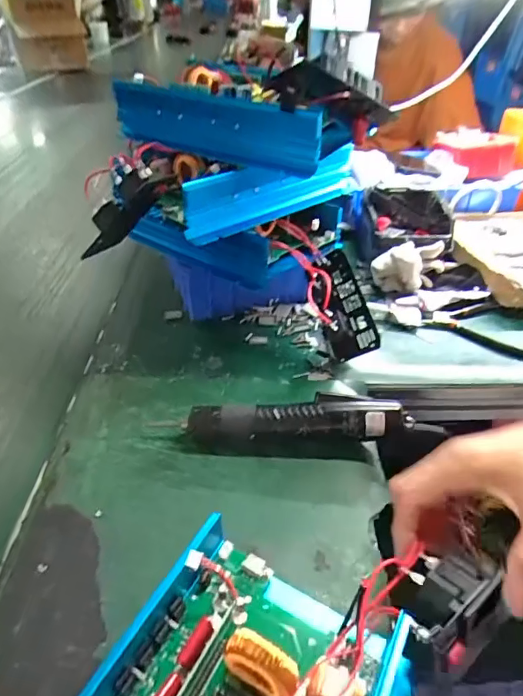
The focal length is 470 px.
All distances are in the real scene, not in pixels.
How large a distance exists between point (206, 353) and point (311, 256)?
16.7cm

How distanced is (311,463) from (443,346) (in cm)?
24.7

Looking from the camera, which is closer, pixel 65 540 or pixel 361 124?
pixel 65 540

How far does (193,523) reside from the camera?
1.265ft

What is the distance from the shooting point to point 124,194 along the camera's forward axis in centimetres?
47.1

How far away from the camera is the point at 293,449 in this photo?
43.4 centimetres

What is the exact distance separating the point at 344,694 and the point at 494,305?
50.2 cm

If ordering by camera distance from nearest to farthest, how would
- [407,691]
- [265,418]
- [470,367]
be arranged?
[407,691] → [265,418] → [470,367]

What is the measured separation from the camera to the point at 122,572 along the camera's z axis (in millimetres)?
351

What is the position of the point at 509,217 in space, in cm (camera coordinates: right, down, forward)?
(39.9, -21.1, 76.1)

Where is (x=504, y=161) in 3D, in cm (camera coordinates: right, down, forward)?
(38.1, -29.3, 74.3)

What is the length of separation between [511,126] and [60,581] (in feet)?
2.963

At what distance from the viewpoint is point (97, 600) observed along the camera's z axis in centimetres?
33.5

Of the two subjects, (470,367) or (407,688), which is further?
(470,367)

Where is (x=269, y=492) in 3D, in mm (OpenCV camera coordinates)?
(7, 124, 408)

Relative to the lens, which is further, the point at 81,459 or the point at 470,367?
the point at 470,367

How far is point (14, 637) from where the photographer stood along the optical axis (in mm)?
313

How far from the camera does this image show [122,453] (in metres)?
0.439

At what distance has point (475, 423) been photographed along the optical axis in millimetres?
552

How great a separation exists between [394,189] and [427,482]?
0.555m

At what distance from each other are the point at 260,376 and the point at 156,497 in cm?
17.7

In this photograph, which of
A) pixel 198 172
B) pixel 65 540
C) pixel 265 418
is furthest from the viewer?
pixel 198 172

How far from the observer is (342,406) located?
17.05 inches
